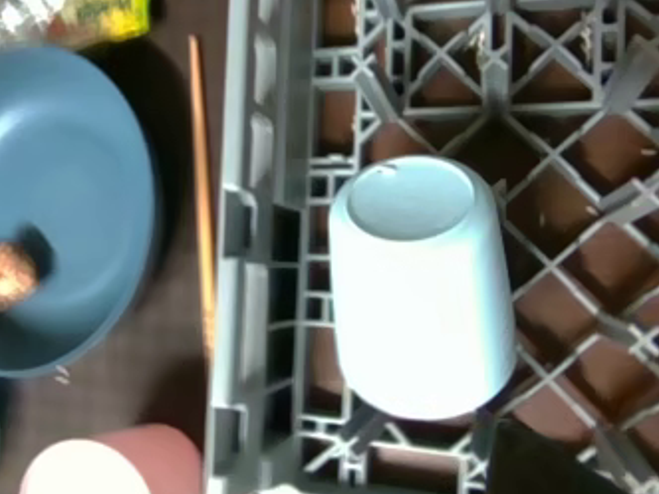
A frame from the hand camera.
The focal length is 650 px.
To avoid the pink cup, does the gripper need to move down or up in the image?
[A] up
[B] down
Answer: [A] up
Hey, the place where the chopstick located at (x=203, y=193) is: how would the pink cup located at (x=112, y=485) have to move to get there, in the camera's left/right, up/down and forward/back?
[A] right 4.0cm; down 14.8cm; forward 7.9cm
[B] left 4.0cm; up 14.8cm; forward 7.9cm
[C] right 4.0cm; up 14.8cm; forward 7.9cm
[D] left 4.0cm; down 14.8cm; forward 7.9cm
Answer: [C] right 4.0cm; up 14.8cm; forward 7.9cm
